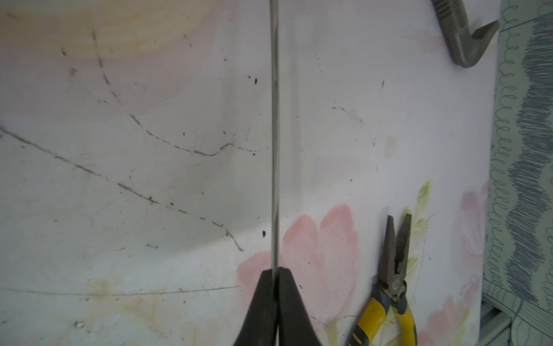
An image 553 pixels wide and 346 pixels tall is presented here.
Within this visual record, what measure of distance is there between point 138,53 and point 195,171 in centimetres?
6.3

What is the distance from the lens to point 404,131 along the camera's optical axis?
0.172 m

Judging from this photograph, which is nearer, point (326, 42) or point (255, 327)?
point (255, 327)

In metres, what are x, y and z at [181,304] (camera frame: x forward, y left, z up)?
(0.122, 0.059, -0.080)

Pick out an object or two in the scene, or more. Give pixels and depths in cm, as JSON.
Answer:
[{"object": "pink mat", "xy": [150, 180], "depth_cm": 10.8}]

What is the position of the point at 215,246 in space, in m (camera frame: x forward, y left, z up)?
(0.125, 0.038, -0.047)

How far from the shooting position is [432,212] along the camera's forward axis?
0.200 meters

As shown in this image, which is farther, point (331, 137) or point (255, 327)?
point (331, 137)

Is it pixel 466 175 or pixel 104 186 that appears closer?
pixel 104 186

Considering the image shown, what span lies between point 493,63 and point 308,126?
0.236m

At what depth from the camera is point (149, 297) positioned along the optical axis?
11.5 cm

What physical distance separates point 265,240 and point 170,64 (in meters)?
0.116

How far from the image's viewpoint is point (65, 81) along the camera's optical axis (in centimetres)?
9.1

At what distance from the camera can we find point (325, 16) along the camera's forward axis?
13.2cm

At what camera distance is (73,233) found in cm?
9.9

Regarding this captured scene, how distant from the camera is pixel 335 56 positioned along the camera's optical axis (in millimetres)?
138

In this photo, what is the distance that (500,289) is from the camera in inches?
12.08

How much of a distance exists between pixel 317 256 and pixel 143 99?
153 millimetres
